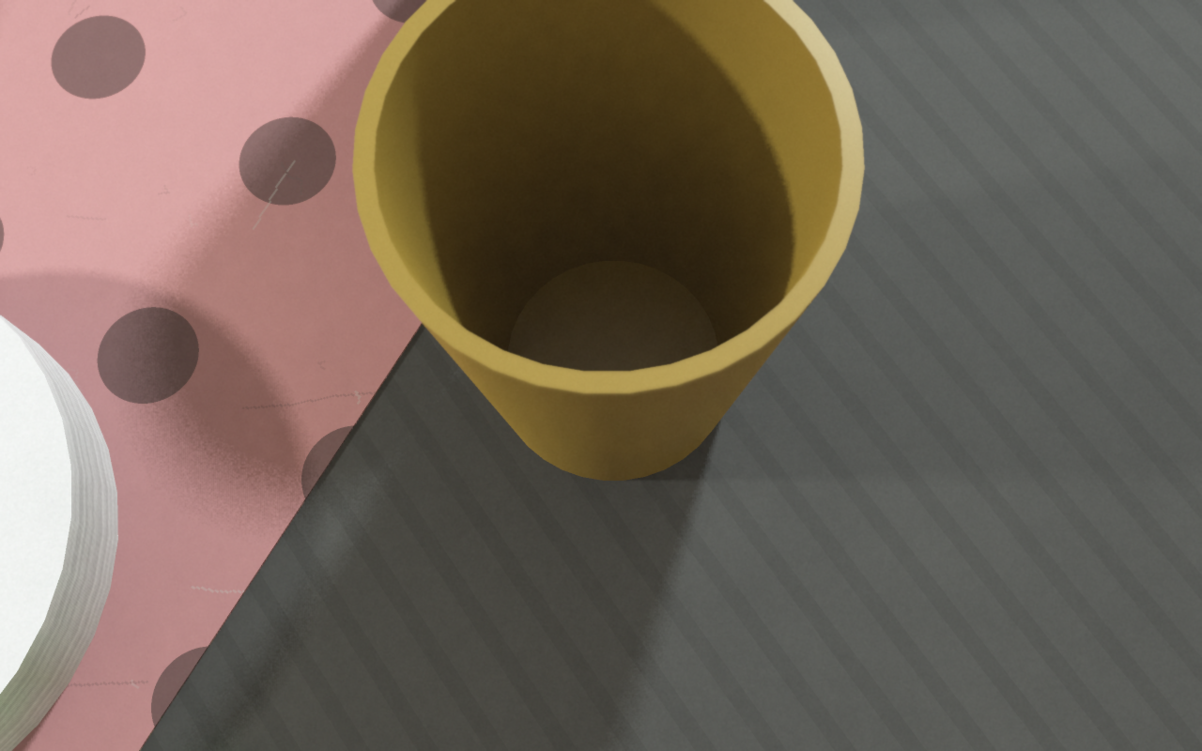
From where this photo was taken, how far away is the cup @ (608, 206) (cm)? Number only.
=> 26.4
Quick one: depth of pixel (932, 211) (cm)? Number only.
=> 29.0
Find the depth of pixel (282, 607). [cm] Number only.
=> 26.7
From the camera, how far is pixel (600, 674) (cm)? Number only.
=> 26.2
